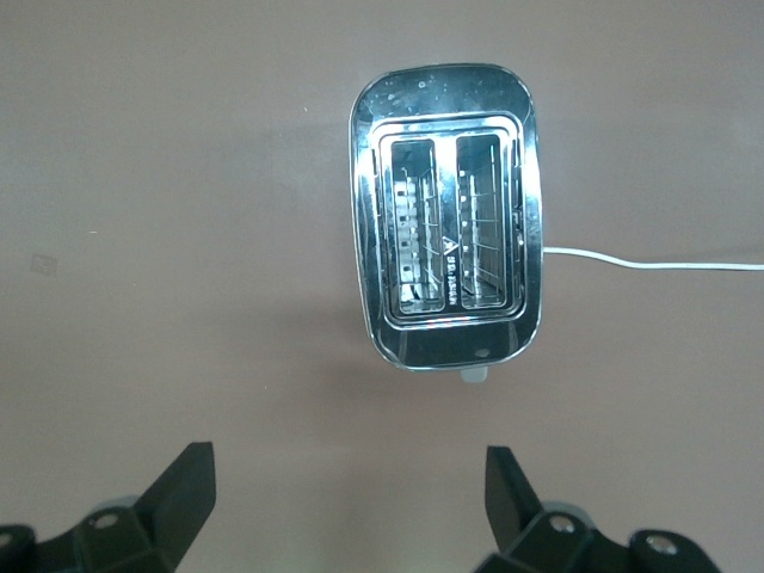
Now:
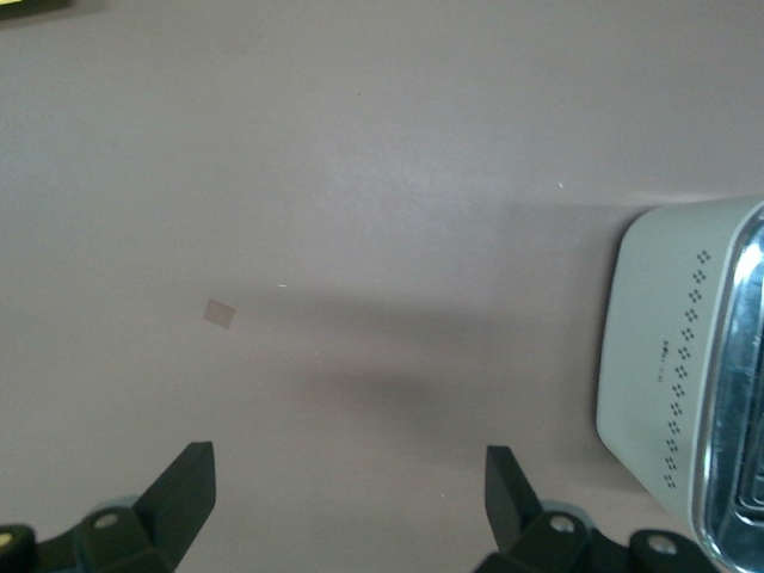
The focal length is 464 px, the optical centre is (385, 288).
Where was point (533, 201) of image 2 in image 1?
[285, 126]
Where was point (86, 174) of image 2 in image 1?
out of view
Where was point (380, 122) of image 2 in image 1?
[144, 78]
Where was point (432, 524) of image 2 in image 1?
[261, 412]
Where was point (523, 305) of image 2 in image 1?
[295, 215]
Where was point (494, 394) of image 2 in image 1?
[287, 294]
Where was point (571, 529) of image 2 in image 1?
on the gripper
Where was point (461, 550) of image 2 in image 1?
[289, 430]
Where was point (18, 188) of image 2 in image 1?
out of view
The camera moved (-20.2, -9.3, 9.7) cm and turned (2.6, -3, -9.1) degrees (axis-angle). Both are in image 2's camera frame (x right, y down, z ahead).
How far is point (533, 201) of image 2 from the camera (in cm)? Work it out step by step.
In image 1: (285, 126)
Lens distortion: small
Without the rotation = (285, 126) rotated by (-2.6, 3, 9.1) degrees = (336, 139)
Parallax in x = 336 - 533 = -197 px
Pixels from centre = 336 - 385 = -49 px
Depth = (focal length * move right - pixels from centre * move ahead) / parallax = (464 * (-20.2) - (-49) * 9.7) / (-197) = (-9372.8 - (-475.3)) / (-197) = -8897.5 / (-197) = 45.2 cm
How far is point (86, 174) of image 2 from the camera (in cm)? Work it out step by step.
In image 1: out of view, so can't triangulate
Estimated depth ≈ 47.0 cm
